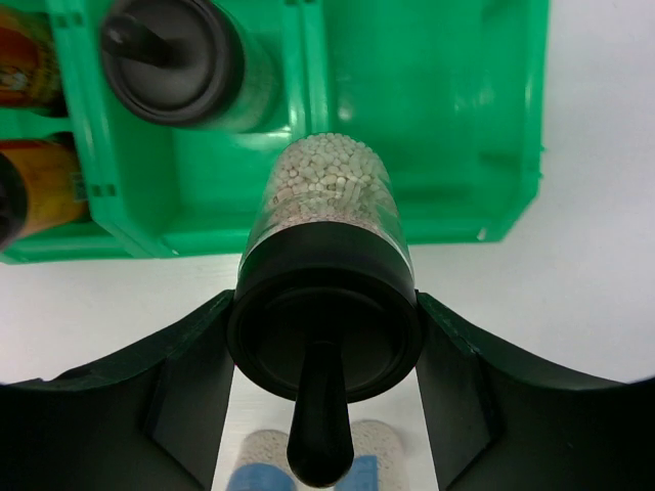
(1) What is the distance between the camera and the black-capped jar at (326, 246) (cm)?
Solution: roughly 12.0 cm
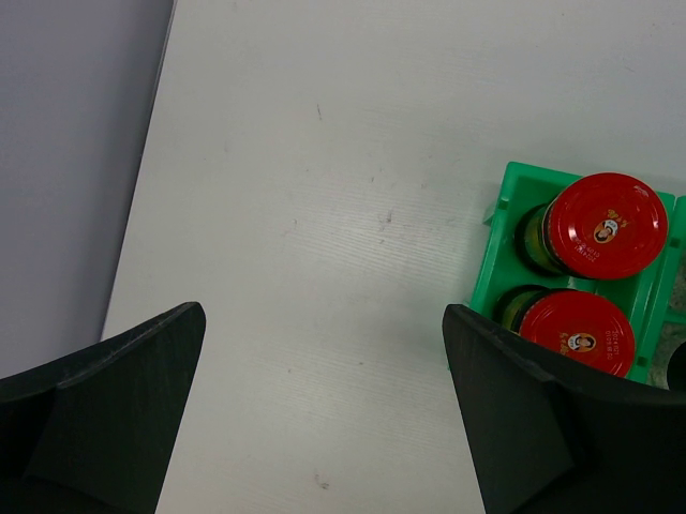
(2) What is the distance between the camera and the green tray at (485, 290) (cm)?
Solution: roughly 32.2 cm
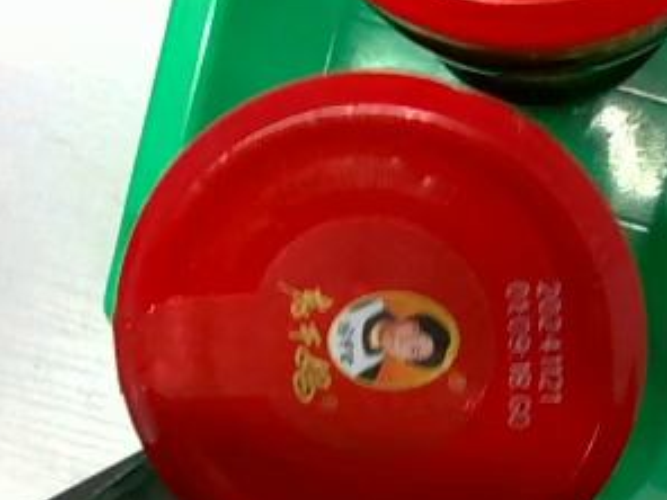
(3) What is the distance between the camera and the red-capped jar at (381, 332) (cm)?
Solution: roughly 10.4 cm
